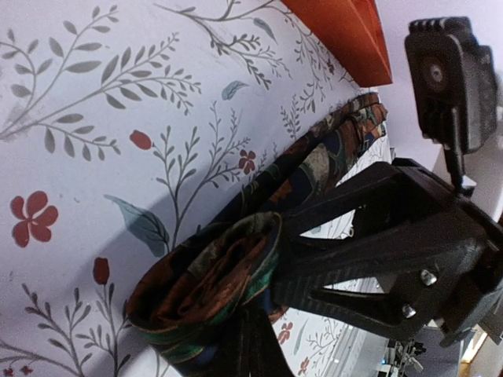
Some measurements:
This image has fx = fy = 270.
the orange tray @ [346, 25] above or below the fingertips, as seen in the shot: above
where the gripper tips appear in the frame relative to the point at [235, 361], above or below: above
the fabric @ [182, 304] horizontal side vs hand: left
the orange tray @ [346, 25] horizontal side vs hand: right
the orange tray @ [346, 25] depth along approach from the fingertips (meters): 0.19
